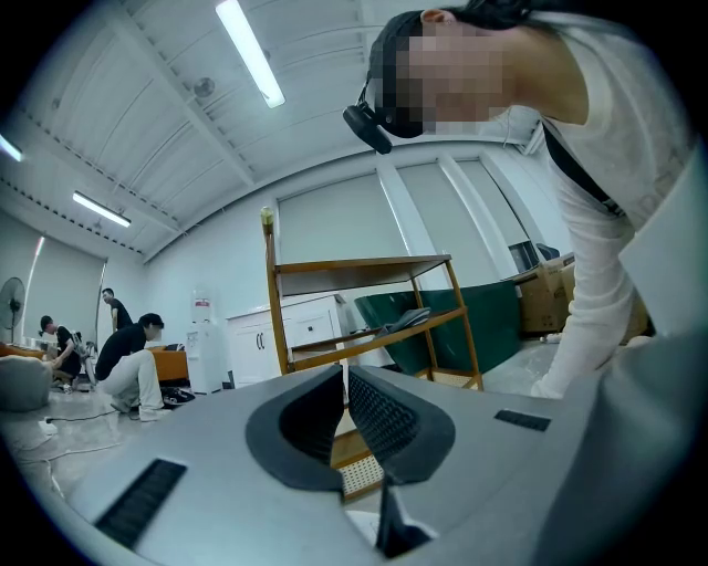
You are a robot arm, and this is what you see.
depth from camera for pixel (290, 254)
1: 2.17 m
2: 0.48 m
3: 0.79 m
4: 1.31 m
1
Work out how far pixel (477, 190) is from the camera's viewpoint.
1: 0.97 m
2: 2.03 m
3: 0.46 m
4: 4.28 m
2
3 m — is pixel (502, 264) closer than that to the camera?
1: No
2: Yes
2
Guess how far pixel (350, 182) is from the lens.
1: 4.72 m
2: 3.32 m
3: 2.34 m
3
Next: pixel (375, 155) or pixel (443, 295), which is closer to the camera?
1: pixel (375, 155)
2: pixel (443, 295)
2
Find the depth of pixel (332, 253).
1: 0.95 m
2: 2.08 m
2
